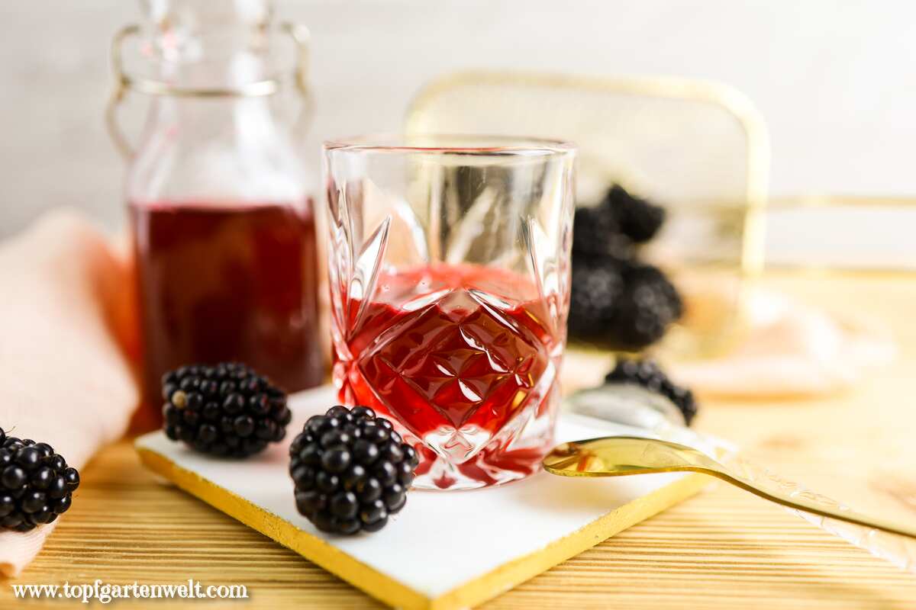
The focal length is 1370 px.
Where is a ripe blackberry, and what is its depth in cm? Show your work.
Pixel: (349, 470)
Endpoints: (340, 406), (358, 531)
Size in the image = sqrt((358 - 340)**2 + (531 - 406)**2) = 126 px
True size ~ 2.1 cm
Depth = focal length * true size / size in the image = 1370 * 2.1 / 126 = 22.8 cm
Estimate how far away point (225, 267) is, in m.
0.308
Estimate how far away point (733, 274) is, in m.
0.370
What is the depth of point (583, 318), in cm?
35.8
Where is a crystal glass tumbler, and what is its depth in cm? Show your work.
Pixel: (453, 296)
Endpoints: (434, 136), (475, 485)
Size in the image = sqrt((475 - 434)**2 + (485 - 136)**2) = 351 px
True size ~ 6.5 cm
Depth = focal length * true size / size in the image = 1370 * 6.5 / 351 = 25.4 cm
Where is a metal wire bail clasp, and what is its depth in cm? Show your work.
Pixel: (191, 91)
Endpoints: (111, 93), (307, 72)
Size in the image = sqrt((307 - 111)**2 + (93 - 72)**2) = 197 px
True size ~ 4.6 cm
Depth = focal length * true size / size in the image = 1370 * 4.6 / 197 = 32.0 cm
